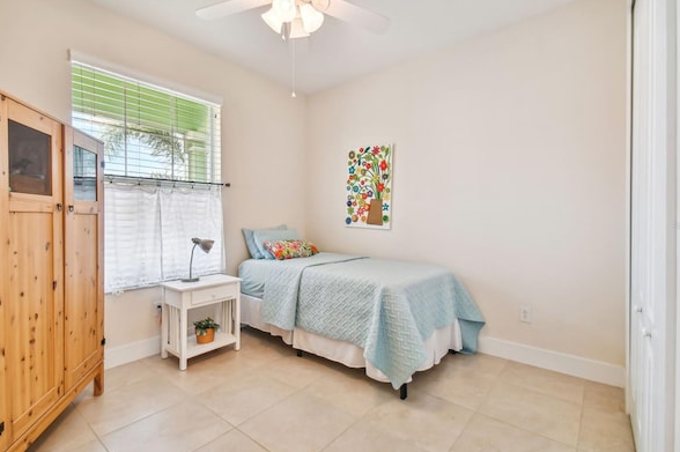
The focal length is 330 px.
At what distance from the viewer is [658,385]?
0.92 metres

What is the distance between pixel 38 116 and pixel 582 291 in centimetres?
332

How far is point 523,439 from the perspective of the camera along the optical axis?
5.45 feet

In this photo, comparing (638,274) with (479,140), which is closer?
(638,274)

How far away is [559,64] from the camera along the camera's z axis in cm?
239

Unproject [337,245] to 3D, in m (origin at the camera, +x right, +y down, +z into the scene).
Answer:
(-0.03, 0.23, 3.82)

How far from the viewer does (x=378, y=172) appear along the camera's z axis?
3.39 m

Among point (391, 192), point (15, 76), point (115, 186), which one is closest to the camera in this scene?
point (15, 76)

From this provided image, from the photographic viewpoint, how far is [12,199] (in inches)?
53.1

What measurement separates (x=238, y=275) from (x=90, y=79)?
6.49 ft

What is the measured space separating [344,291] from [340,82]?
8.13 feet

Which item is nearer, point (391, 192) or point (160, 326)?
point (160, 326)

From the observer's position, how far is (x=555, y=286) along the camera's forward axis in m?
2.43

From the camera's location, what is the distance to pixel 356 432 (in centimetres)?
173

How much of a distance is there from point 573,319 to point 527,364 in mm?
481

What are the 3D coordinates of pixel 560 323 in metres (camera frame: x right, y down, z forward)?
(1.62, 0.71, 2.42)

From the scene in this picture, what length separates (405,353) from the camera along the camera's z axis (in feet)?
6.57

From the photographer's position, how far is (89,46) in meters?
2.40

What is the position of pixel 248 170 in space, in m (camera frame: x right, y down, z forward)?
(-0.96, -0.58, 3.47)

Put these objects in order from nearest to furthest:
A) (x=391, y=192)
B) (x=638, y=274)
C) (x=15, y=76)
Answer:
(x=638, y=274)
(x=15, y=76)
(x=391, y=192)

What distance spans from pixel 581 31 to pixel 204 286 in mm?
3294

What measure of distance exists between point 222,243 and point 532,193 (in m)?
2.71

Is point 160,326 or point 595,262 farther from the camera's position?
point 160,326
